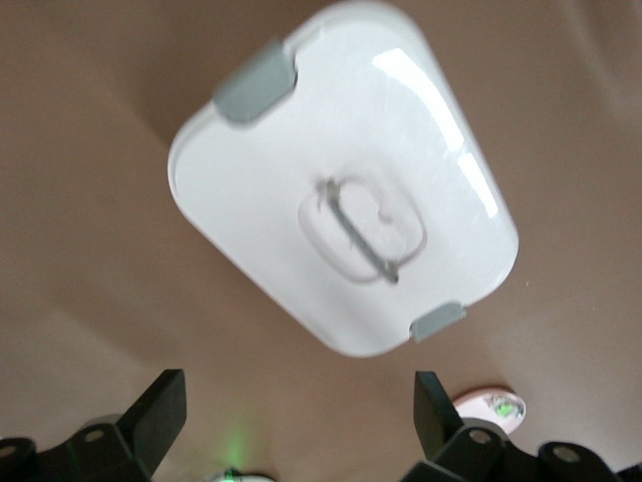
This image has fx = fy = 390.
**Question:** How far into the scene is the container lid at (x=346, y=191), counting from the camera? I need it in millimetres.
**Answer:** 338

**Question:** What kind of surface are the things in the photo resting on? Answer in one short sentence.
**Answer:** They are on a smooth, slightly shiny brown surface.

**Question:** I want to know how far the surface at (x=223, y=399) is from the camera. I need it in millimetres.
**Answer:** 697

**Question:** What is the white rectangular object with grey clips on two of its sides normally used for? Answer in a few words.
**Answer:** Covering and sealing a container

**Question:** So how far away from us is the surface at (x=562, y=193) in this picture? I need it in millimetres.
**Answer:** 544

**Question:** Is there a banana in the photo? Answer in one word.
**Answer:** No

